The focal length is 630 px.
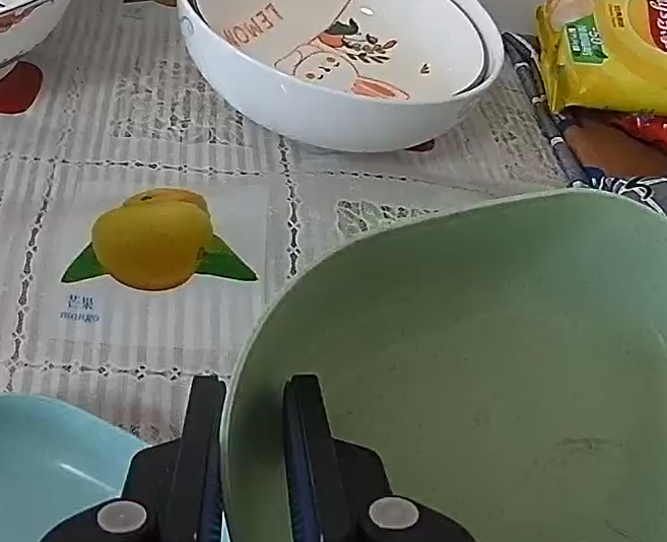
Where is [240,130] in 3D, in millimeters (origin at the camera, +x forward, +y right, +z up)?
(347, -52, 80)

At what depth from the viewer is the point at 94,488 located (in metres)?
0.204

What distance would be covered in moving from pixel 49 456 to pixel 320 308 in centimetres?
13.8

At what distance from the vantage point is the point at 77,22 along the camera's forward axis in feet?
1.212

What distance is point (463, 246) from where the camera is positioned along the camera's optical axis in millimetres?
144

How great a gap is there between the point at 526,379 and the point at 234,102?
22.3 cm

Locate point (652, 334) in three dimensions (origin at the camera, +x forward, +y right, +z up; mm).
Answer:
(162, 92, -19)

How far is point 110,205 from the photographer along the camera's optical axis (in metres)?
0.288

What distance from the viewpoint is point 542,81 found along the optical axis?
445 millimetres

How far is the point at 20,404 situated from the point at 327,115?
191 mm

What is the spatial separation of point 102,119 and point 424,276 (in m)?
0.250

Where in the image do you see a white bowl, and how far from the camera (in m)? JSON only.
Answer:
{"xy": [343, 59], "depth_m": 0.388}

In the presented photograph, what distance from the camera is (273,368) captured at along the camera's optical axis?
12.1 centimetres

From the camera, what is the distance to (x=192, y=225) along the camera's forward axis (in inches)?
11.39

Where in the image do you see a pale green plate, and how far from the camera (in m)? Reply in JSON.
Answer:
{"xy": [516, 394], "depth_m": 0.150}

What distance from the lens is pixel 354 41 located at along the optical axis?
406 millimetres

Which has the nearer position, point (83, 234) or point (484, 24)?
point (83, 234)

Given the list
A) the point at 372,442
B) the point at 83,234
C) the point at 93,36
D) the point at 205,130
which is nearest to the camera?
the point at 372,442

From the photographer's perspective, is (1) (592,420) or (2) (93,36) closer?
(1) (592,420)
